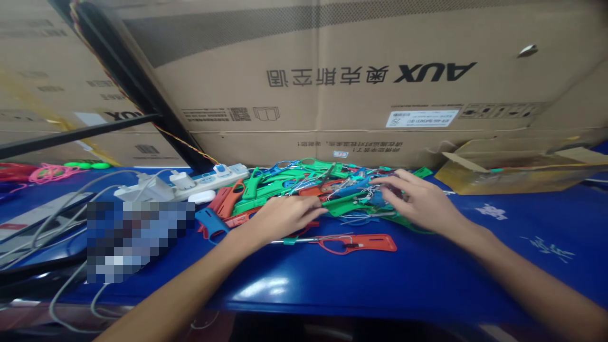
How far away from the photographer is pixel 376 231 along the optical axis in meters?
0.30

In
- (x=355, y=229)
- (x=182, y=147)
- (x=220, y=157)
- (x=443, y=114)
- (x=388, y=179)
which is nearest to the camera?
(x=388, y=179)

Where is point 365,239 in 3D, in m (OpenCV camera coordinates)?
(0.105, 0.169, 0.282)

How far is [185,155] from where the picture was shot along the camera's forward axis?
1.492ft

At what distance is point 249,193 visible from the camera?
0.37 metres

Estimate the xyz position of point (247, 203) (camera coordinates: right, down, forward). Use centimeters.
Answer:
(-14.6, 10.1, 36.2)

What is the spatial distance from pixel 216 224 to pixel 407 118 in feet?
1.70

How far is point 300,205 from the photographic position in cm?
24.6

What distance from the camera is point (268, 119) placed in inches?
14.84

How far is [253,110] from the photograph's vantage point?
362 millimetres

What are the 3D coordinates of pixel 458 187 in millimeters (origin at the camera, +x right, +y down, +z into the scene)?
(382, 55, 390)

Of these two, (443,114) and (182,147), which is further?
(182,147)

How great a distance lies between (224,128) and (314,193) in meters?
0.33

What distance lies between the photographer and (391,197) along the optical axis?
0.25m

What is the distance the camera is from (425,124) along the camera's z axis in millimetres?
367

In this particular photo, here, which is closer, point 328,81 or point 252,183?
point 328,81

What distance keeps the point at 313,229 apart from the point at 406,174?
0.21m

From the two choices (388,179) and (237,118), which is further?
(237,118)

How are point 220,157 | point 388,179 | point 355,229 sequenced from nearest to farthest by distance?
point 388,179 < point 355,229 < point 220,157

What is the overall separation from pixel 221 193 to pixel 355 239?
0.34 meters

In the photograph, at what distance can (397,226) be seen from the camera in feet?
1.02

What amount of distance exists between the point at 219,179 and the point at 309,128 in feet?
1.01

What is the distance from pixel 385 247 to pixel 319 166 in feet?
0.95
